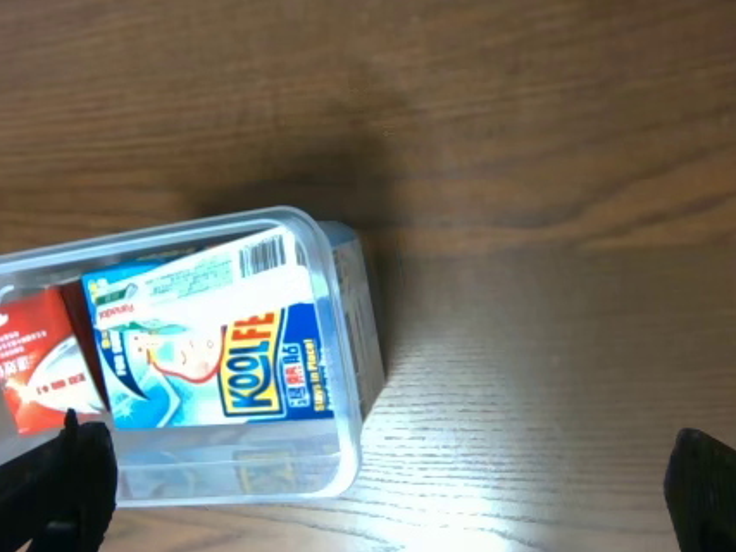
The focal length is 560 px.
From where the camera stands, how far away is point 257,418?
329 mm

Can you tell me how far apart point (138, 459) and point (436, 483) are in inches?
7.35

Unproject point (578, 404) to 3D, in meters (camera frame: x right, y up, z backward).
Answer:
(0.119, -0.073, -0.313)

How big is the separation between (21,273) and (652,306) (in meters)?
0.369

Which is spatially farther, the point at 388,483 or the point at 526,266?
the point at 388,483

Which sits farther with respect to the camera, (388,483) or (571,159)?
(388,483)

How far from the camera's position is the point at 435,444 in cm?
34.0

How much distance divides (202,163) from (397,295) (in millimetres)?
148

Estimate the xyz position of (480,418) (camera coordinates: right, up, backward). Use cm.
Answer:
(6.7, -8.4, -33.0)

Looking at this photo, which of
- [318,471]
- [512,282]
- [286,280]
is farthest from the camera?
[512,282]

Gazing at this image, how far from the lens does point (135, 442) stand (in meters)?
0.364

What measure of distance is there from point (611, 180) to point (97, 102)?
1.052 feet

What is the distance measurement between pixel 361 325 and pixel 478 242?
81 millimetres

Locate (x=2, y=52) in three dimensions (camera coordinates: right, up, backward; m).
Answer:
(-0.246, 0.151, -0.382)

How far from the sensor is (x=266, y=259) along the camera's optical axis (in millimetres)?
258

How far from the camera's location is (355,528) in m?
0.363

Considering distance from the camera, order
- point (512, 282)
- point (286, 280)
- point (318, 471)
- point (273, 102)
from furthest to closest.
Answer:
1. point (273, 102)
2. point (512, 282)
3. point (318, 471)
4. point (286, 280)

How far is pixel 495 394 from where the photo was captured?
0.325 metres

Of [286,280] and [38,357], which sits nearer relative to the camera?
[286,280]

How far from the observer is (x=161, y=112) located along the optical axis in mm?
356

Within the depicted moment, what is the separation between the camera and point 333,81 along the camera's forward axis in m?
0.323

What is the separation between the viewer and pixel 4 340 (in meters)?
0.361

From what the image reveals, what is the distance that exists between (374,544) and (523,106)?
283 mm
